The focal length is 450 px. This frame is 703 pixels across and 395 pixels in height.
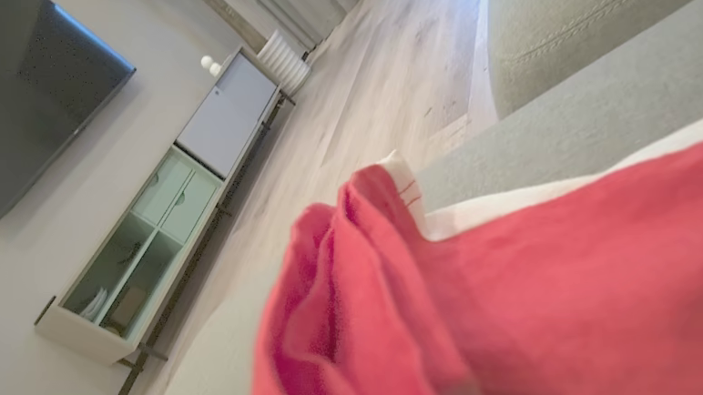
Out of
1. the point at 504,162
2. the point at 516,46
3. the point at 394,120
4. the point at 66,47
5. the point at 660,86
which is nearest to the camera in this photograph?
the point at 660,86

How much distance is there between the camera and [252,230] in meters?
2.037

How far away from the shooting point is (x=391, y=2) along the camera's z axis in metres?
2.766

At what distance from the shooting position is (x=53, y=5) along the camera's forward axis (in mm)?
2478

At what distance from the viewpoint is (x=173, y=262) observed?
6.763 ft

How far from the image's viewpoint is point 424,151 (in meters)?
1.234

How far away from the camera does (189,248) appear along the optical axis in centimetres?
208.1

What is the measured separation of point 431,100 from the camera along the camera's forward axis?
1414 millimetres

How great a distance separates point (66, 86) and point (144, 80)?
0.520 metres

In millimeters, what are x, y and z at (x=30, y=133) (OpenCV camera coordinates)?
(-1511, -307, 2080)

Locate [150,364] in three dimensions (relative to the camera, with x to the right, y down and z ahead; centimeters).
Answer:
(-92.4, 76.1, 192.1)

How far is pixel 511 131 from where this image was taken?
29.0 centimetres

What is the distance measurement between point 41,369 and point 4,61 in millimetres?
1487

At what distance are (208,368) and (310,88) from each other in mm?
2773

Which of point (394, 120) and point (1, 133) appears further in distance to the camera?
point (1, 133)

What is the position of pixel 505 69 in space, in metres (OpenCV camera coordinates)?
(0.147, -0.120, 0.458)

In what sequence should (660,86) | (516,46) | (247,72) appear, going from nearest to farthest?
(660,86)
(516,46)
(247,72)

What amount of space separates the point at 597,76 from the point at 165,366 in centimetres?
193.5

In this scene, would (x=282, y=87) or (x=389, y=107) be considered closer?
(x=389, y=107)

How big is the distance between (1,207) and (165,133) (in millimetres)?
1026

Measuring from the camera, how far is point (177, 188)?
2.201 m

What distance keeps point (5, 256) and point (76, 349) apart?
1.688 ft

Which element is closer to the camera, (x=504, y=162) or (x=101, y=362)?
(x=504, y=162)
